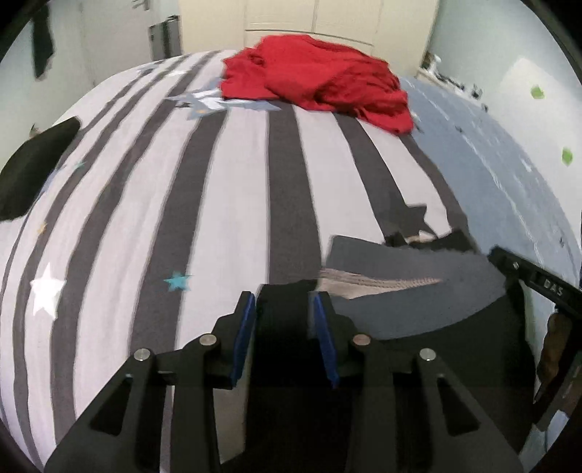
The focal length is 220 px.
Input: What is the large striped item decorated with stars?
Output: A bed cover.
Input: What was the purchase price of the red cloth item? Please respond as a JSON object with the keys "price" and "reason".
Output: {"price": null, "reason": "The price cannot be determined from the photo."}
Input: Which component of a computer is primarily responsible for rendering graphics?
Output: The graphics processing unit (GPU).
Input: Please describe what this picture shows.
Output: A black gripper is positioned over a dark garment on a bed with a striped, star-patterned cover, while a crumpled red cloth lies farther back.
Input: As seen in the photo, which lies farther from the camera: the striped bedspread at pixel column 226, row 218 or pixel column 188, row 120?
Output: pixel column 188, row 120
